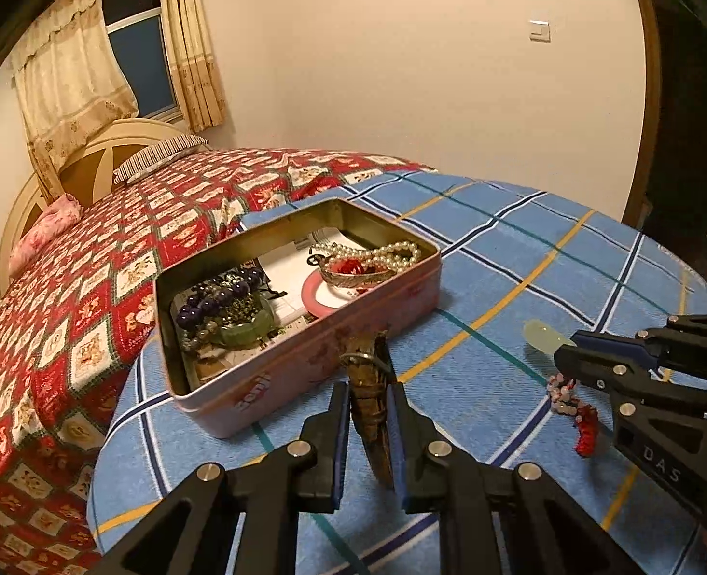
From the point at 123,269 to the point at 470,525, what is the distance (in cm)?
50.9

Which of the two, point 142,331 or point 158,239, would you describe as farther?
point 158,239

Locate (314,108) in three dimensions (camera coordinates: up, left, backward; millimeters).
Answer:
(1258, 281, -1799)

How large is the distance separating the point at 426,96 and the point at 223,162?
0.991m

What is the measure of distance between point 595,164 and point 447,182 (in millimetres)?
987

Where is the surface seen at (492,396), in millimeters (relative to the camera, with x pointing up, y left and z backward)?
(-65, -85, -158)

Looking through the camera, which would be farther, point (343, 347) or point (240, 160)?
point (240, 160)

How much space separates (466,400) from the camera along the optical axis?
158 millimetres

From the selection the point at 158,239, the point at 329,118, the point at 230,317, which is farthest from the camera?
the point at 329,118

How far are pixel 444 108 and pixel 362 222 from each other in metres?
1.275

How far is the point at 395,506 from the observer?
0.382 feet

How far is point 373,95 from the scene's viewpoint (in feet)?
4.647

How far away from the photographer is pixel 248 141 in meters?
2.126

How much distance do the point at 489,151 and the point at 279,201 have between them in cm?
114.0

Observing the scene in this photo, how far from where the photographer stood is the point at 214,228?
0.394 metres

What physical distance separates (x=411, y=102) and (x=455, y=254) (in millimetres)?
1384

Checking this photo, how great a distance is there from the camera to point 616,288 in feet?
0.653

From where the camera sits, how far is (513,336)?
0.623 feet

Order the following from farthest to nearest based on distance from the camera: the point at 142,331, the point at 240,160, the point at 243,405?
1. the point at 240,160
2. the point at 142,331
3. the point at 243,405

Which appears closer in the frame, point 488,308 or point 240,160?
point 488,308

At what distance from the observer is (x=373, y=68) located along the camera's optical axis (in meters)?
1.300

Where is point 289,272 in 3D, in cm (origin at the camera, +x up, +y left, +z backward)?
(1.5, 6.1, -27.9)

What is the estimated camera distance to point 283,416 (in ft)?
0.542
